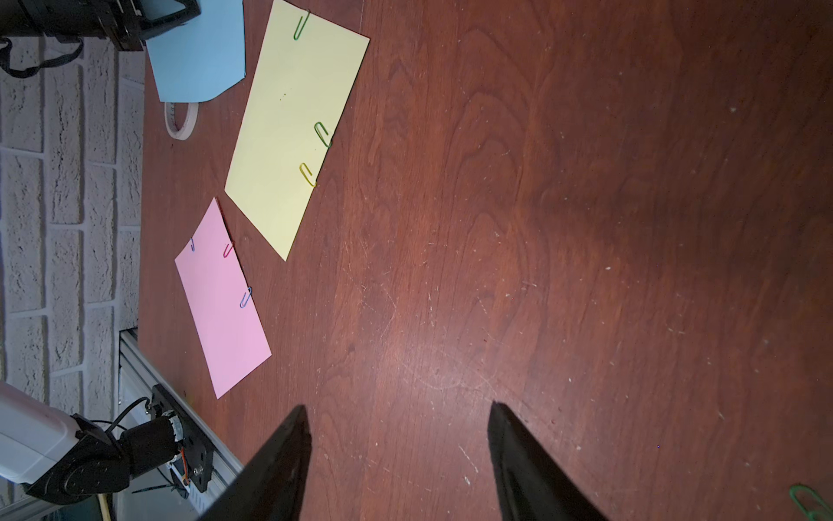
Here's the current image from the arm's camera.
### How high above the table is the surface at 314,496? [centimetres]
approximately 0.0 centimetres

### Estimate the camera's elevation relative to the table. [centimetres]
approximately 19.1 centimetres

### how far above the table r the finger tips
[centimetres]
approximately 11.2 centimetres

